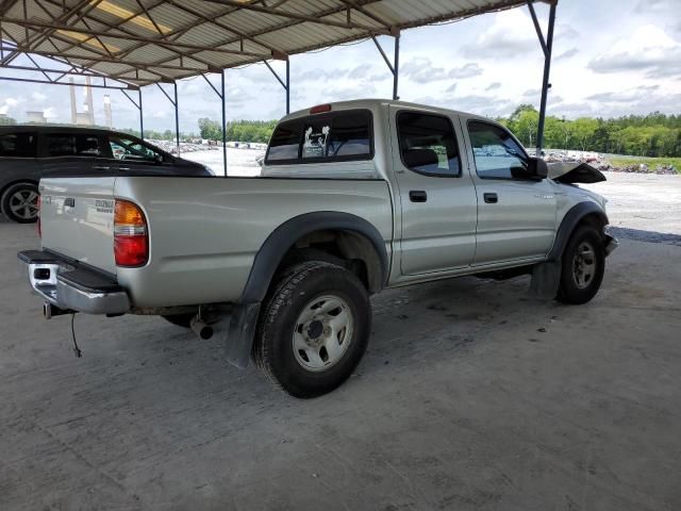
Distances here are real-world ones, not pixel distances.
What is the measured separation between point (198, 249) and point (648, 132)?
235ft

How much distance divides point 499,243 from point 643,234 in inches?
276

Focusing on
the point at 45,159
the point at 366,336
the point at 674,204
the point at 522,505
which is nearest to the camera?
the point at 522,505

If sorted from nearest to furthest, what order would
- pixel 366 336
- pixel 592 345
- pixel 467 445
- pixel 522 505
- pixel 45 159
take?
pixel 522 505 → pixel 467 445 → pixel 366 336 → pixel 592 345 → pixel 45 159

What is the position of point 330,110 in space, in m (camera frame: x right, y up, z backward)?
(-0.08, 1.13, -3.89)

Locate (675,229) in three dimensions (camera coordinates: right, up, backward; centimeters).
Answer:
(683, 53, -1018)

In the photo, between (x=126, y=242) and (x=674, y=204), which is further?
(x=674, y=204)

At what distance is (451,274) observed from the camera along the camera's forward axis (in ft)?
12.7

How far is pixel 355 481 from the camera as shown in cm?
225

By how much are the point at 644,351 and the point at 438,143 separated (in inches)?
88.2

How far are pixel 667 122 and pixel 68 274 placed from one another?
8911cm

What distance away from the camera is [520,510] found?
6.81ft

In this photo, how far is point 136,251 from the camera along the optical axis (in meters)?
2.37

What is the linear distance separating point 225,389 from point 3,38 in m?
23.2

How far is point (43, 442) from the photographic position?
2506 mm

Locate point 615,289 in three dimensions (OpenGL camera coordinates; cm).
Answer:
(315, -38, -571)

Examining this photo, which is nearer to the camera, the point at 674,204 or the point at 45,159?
the point at 45,159

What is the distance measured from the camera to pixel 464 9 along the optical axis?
9.37m

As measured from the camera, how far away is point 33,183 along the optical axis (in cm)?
928

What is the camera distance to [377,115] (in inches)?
137

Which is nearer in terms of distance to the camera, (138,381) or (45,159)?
(138,381)

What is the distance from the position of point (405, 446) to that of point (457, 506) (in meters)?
0.46

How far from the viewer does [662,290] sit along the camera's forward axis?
566 centimetres
